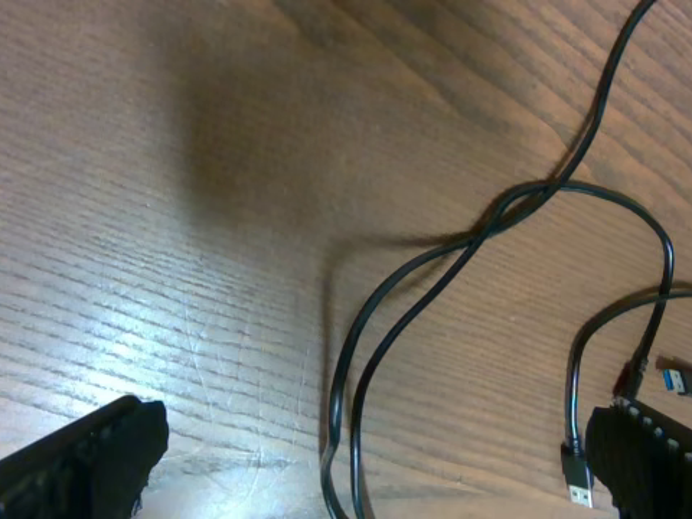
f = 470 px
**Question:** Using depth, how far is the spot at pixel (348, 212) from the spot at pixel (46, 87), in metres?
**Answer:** The real-world distance between the spot at pixel (348, 212) and the spot at pixel (46, 87) is approximately 0.123 metres.

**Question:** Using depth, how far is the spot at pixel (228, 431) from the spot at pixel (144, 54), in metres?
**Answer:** The real-world distance between the spot at pixel (228, 431) and the spot at pixel (144, 54) is approximately 0.161 metres.

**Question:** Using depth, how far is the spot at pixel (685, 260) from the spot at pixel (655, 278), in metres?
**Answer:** The real-world distance between the spot at pixel (685, 260) and the spot at pixel (655, 278) is approximately 0.024 metres.

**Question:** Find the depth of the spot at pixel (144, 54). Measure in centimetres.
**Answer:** From the lens, the spot at pixel (144, 54) is about 18.3 centimetres away.

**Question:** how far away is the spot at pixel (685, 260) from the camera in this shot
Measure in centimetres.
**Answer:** The distance between the lens and the spot at pixel (685, 260) is 26.0 centimetres.

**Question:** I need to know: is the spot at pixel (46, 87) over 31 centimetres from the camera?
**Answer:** No

